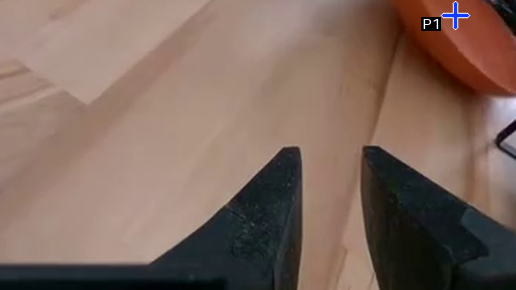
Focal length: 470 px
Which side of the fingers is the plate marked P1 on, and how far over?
0.154 metres right.
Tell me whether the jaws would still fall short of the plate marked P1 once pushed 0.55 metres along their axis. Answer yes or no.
No.
